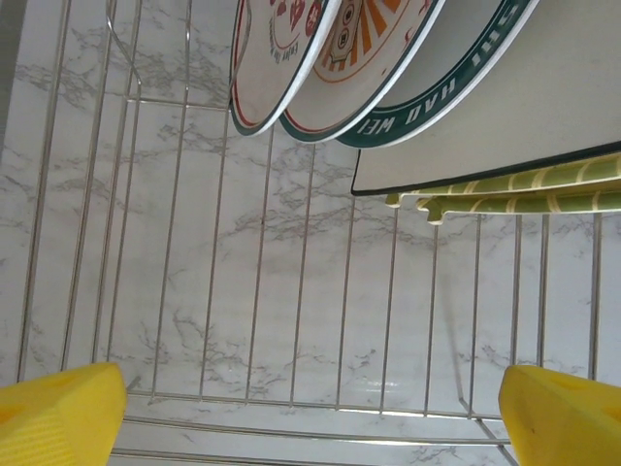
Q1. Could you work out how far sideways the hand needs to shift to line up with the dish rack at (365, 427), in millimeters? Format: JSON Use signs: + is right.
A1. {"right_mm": 38}

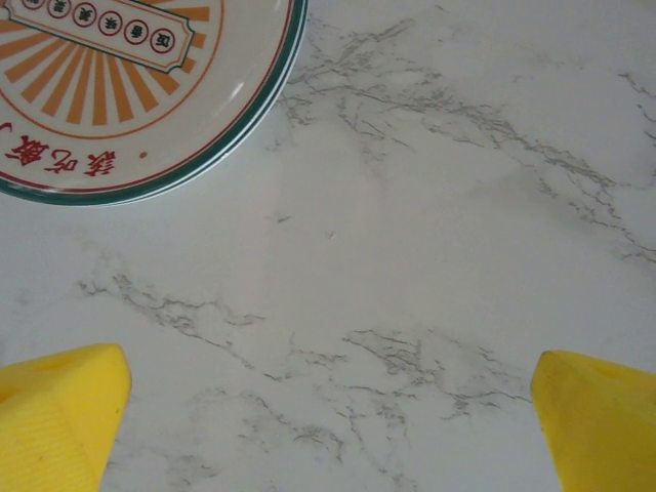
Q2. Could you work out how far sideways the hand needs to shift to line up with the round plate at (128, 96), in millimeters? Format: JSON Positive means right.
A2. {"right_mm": -99}

